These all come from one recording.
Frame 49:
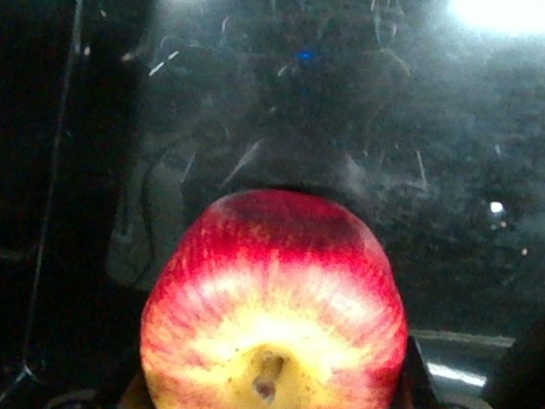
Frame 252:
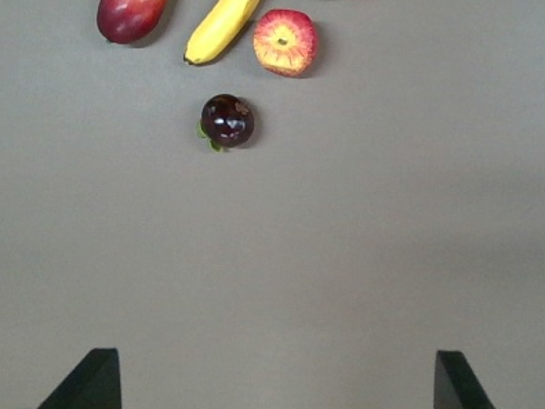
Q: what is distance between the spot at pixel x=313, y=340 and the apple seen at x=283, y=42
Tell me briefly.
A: Just about 0.364 m.
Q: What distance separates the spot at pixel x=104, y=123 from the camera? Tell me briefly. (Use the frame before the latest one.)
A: The spot at pixel x=104, y=123 sits about 0.182 m away.
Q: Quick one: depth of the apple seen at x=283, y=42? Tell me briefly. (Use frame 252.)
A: It's roughly 0.557 m from the lens.
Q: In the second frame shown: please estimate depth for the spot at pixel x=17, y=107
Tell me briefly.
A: About 0.679 m.
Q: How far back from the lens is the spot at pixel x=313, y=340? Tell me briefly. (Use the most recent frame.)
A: The spot at pixel x=313, y=340 sits about 0.678 m away.
